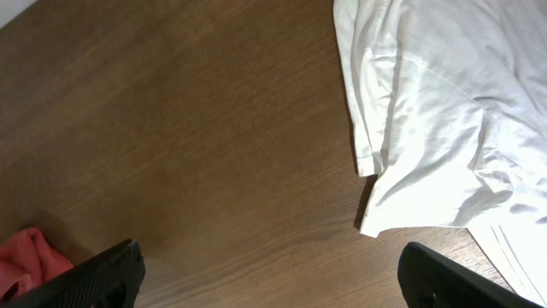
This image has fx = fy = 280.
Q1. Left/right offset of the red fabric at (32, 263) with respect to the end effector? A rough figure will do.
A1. 0.32 m to the left

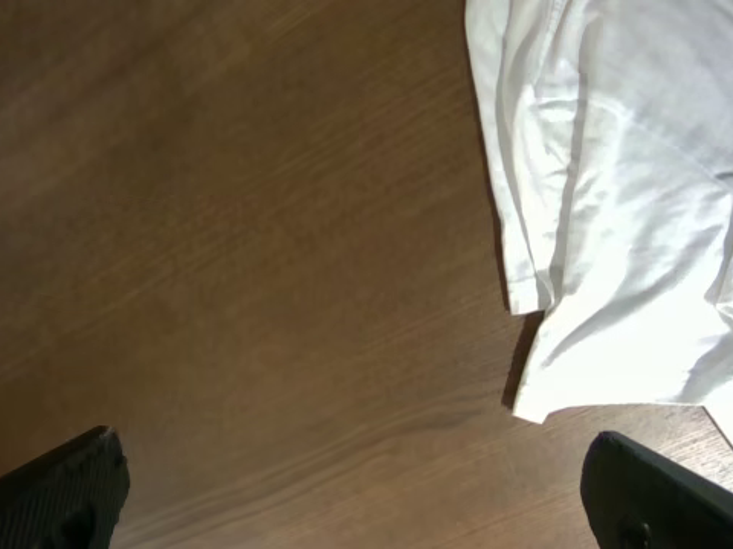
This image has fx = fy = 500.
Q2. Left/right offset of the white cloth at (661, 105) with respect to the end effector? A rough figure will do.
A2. 0.18 m to the right

